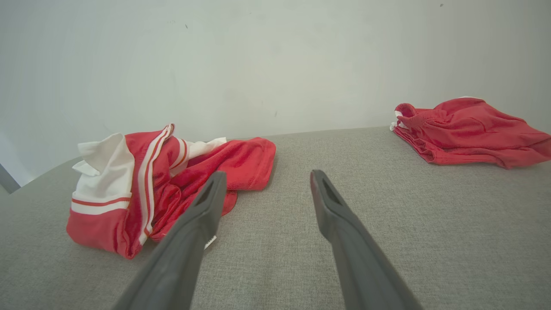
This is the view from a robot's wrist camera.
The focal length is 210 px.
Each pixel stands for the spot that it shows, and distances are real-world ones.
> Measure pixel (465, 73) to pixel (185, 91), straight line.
724 millimeters
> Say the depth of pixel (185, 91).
604 millimeters
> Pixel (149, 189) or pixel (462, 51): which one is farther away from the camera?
Pixel (462, 51)
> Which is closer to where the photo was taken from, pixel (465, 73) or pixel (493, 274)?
Pixel (493, 274)
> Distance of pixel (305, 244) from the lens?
200 millimeters
